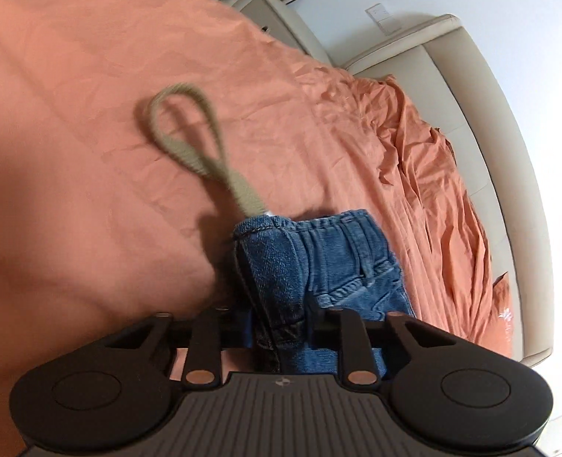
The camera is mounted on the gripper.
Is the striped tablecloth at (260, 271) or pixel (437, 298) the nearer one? I'd need a view that shows the striped tablecloth, and this one doesn't.
